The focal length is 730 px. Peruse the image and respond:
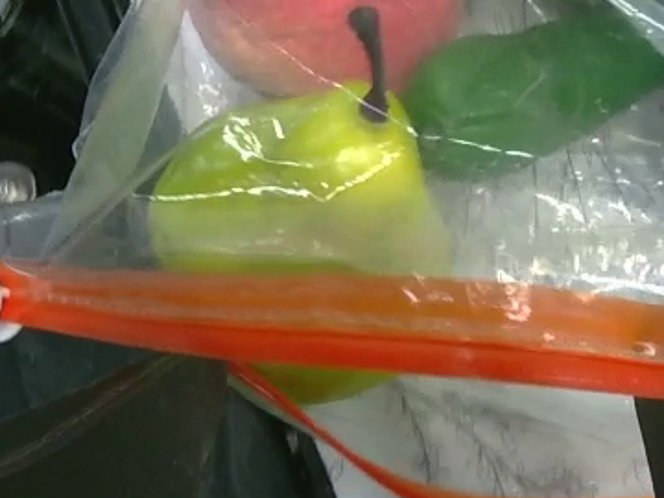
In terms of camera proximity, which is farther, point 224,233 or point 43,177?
point 43,177

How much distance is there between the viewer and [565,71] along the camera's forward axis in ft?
0.603

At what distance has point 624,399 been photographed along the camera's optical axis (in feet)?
0.629

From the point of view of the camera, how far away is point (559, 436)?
7.62 inches

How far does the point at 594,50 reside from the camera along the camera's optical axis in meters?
0.183

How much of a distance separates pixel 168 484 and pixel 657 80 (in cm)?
15.5

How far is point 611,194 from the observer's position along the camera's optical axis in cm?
18.6

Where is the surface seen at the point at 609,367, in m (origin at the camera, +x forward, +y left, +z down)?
(0.102, -0.041, 0.017)

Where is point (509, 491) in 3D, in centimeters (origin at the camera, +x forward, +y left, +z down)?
(19.3, -4.9, 6.7)

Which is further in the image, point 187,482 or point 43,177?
point 43,177

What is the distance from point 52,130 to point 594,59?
16.8cm

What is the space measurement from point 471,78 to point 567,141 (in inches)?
1.23

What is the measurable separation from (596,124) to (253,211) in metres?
0.096

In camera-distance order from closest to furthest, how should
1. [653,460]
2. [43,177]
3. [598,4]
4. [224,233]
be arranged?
[653,460]
[224,233]
[598,4]
[43,177]

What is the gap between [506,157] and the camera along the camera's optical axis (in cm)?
18.7

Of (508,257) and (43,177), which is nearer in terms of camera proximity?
(508,257)

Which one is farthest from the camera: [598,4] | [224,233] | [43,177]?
[43,177]

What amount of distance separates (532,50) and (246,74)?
73mm

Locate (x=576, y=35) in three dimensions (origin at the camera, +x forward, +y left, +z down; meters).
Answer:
(0.183, -0.064, -0.056)

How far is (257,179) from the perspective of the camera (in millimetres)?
156

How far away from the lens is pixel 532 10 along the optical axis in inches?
7.31

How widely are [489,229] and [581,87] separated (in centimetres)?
4.5

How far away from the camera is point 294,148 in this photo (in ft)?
0.516
